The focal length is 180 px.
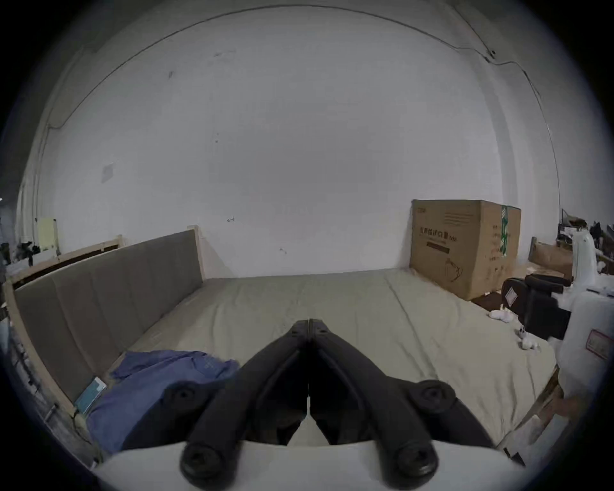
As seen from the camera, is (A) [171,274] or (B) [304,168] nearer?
(A) [171,274]

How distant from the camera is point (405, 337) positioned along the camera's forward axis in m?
0.516

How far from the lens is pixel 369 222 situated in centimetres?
115.5

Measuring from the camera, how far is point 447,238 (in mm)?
827

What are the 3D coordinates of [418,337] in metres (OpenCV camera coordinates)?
(0.378, 0.312, 0.498)

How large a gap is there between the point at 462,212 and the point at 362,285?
675mm

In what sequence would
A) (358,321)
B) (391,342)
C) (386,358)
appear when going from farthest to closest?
(358,321)
(391,342)
(386,358)

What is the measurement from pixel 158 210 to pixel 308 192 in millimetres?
1126

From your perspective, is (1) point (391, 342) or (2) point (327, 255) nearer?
(1) point (391, 342)

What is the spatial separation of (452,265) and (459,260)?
0.207 ft

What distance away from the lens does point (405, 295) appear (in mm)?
804

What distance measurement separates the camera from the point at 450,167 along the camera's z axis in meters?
1.067

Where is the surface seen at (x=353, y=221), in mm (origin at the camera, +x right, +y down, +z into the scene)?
(299, -162, 1147)

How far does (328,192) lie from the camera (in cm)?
110.2

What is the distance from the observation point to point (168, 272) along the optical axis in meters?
0.743

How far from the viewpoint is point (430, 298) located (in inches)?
29.17

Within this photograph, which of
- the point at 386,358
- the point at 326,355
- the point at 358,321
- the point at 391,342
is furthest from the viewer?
the point at 358,321

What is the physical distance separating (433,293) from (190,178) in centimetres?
163.7

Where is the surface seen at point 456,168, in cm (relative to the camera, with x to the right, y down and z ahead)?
(121.5, -63.4, 106.7)

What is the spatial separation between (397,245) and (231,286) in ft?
3.731

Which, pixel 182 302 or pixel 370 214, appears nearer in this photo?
pixel 182 302

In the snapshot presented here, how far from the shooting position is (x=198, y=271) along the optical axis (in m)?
1.053

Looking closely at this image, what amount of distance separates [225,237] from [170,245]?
0.393 meters
